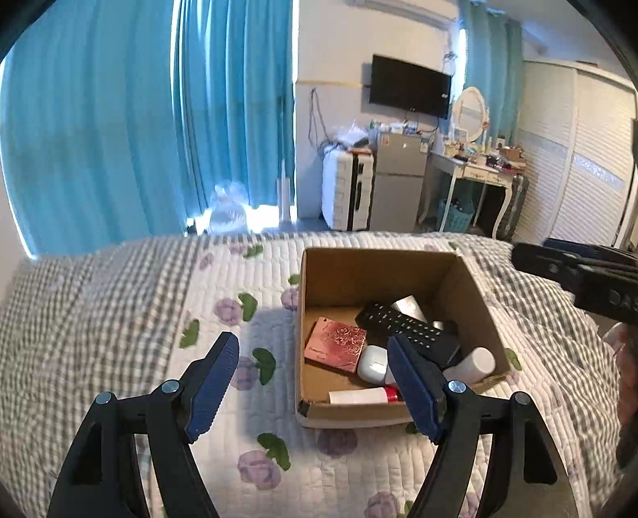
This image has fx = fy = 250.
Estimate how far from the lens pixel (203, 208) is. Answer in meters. 2.04
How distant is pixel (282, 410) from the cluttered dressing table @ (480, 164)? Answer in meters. 2.23
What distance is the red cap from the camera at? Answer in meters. 0.24
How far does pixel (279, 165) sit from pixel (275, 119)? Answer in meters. 0.40
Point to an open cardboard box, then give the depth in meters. (346, 278), 0.33 m
